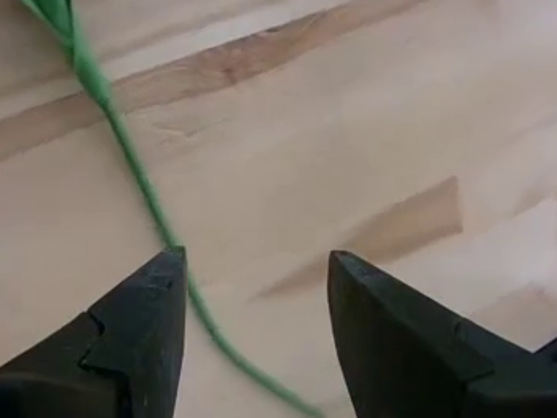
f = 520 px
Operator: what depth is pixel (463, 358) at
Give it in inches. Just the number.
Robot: 2.6
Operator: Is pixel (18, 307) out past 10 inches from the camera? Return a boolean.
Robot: false
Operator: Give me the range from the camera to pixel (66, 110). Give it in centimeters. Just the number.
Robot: 16.9
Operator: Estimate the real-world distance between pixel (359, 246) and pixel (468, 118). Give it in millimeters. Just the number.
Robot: 83
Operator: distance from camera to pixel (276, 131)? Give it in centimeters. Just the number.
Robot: 21.2
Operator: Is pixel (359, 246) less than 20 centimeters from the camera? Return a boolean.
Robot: false
